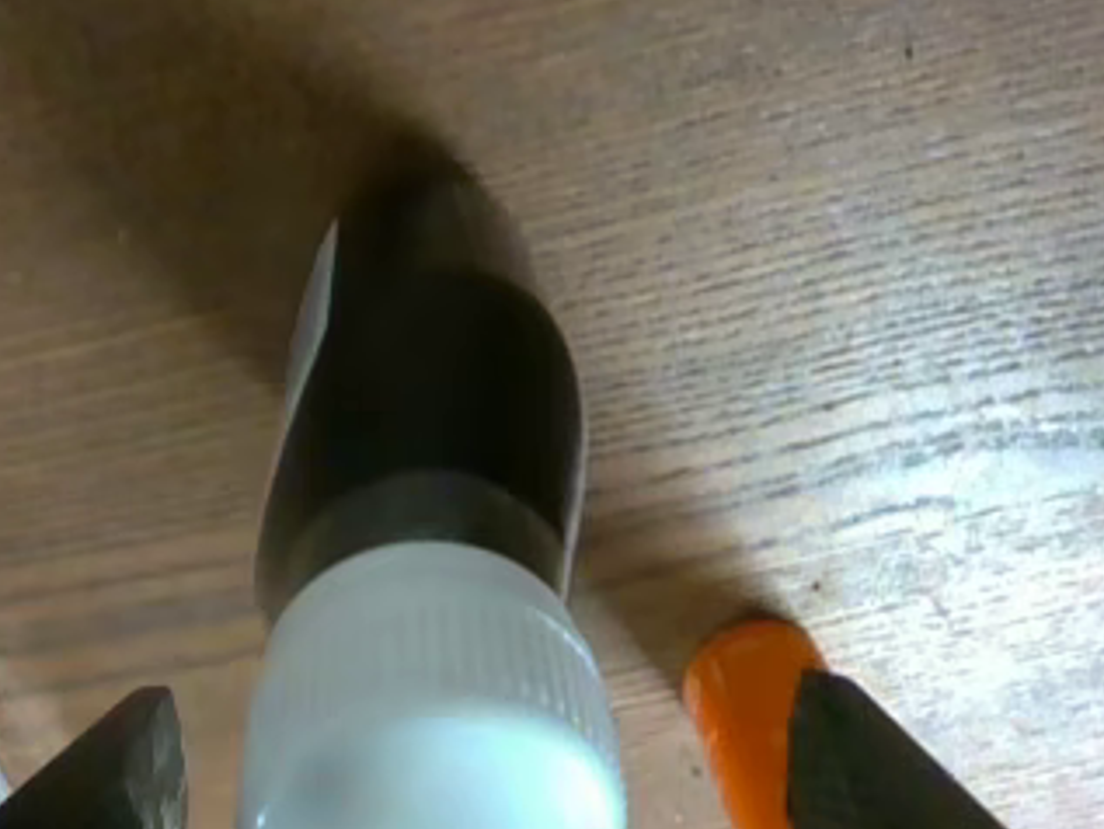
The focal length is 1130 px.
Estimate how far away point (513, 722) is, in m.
0.080
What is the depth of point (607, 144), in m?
0.177
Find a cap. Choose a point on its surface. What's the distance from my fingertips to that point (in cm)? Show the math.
Where the fingertips would meet: pixel (440, 753), depth ≈ 9.5 cm
Cap: pixel (433, 775), depth ≈ 7.9 cm
Forward = object depth − fingertip depth = 7.9 − 9.5 = -1.6 cm
Right of the fingertips ≈ 0.0 cm
Down from the fingertips ≈ -0.4 cm
Distance = √(forward² + right² + down²) = √((-1.6)² + 0.0² + (-0.4)²) = 1.6 cm
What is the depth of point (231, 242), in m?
0.179
